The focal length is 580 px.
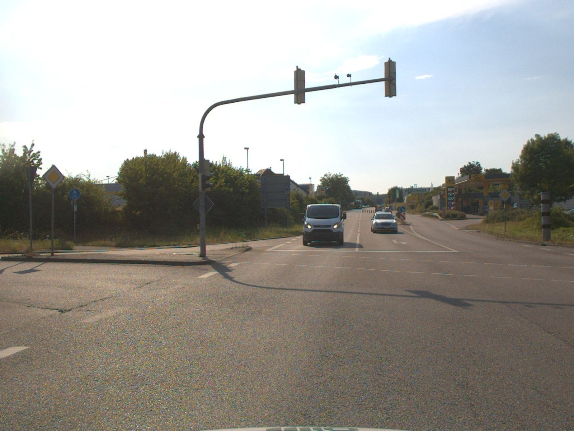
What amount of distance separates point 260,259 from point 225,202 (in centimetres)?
2556

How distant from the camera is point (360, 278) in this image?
45.4 ft

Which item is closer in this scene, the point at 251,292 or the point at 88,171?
the point at 251,292

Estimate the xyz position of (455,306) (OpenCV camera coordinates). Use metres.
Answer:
(2.84, 1.46, 9.78)

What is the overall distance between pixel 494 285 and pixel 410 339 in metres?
6.17

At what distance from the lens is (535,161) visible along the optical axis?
55142 millimetres

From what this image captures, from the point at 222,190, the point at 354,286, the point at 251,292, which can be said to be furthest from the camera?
the point at 222,190

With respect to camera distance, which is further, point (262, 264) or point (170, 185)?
point (170, 185)

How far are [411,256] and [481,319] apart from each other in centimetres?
1213

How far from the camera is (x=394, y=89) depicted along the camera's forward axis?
64.2ft

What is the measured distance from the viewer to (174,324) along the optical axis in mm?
8207

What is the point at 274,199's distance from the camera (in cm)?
4822

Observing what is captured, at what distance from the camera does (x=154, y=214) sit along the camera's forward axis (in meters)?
37.8

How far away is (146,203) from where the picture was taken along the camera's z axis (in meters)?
37.2

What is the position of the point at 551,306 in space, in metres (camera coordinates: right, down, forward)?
(4.46, 1.46, 9.82)

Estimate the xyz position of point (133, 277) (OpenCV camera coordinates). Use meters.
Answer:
(-3.78, 1.45, 14.27)

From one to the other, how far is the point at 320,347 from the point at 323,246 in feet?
64.5

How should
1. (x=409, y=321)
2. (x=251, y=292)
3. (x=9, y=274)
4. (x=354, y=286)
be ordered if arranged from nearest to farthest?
(x=409, y=321), (x=251, y=292), (x=354, y=286), (x=9, y=274)

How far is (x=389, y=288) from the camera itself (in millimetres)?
11978

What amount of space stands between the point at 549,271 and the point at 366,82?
26.9 ft

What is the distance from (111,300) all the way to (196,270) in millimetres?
5481

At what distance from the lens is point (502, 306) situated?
32.4 feet

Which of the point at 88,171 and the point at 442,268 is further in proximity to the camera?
the point at 88,171
